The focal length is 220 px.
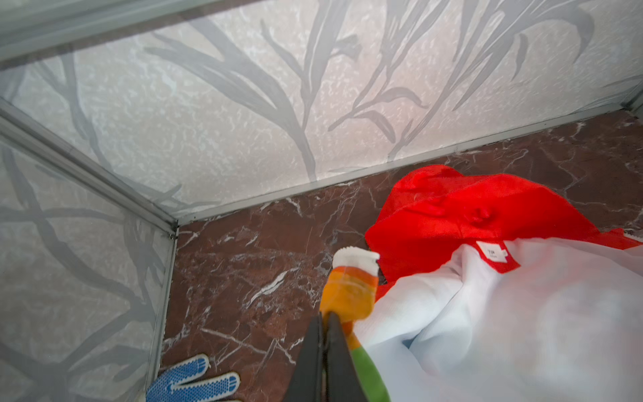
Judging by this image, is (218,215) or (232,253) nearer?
(232,253)

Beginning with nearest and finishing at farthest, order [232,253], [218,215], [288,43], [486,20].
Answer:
[288,43]
[486,20]
[232,253]
[218,215]

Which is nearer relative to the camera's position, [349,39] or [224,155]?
[349,39]

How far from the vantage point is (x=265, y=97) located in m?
0.388

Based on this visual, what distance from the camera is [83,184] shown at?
411mm

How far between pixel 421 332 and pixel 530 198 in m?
0.310

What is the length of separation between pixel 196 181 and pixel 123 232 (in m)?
0.174

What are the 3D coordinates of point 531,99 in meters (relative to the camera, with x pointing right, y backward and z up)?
(0.483, -0.515, 0.216)

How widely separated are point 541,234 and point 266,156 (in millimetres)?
536

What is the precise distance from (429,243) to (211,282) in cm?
44.9

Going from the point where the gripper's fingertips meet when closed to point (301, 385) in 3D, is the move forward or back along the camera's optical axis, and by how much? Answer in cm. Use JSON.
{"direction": "back", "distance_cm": 3.3}

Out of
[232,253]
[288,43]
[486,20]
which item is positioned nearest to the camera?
[288,43]

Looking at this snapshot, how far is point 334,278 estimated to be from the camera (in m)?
0.093

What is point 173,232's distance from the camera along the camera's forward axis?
1.916ft

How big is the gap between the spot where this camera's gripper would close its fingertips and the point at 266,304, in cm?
38.7

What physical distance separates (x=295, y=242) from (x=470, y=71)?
18.42 inches

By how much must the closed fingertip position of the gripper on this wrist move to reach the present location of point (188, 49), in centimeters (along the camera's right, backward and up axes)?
(-18.0, -21.4, 24.5)

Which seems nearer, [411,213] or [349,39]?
[349,39]

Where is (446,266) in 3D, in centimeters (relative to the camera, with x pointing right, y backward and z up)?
(20.0, -35.9, -9.8)

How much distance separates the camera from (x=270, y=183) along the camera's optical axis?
0.564 m

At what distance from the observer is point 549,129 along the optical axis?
1.773ft

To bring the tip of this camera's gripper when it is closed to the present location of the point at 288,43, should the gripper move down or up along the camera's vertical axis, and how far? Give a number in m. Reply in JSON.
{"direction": "up", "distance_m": 0.265}

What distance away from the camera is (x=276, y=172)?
1.762 ft

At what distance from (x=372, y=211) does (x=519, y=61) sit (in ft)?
1.271

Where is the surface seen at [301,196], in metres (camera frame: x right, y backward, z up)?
(-0.047, -0.552, 0.009)

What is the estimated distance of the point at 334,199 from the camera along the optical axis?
0.533 m

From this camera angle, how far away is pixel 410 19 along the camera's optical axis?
13.36 inches
